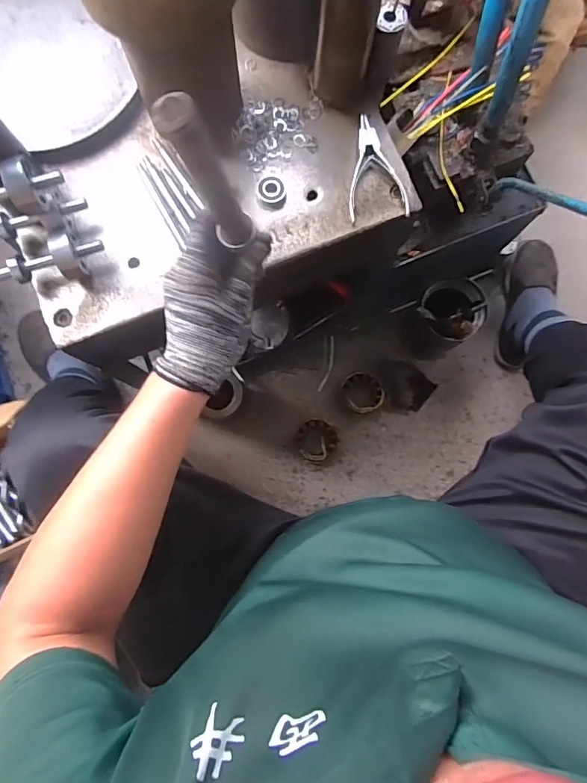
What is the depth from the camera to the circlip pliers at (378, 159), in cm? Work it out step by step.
Edges: (362, 113), (409, 216)
Actual span parallel to the image plane ≈ 13.4 cm
Apparent span = √((409 - 362)² + (216 - 113)²) = 113 px
Focal length ≈ 460 px
Distance = focal length · actual span / apparent span = 460 · 13.4 / 113 = 54.5 cm
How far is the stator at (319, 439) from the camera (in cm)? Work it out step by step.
Edges: (316, 419), (316, 464)
Actual span parallel to the image plane ≈ 9.1 cm
Apparent span = 464 - 419 = 45 px
Distance = focal length · actual span / apparent span = 460 · 9.1 / 45 = 93.0 cm
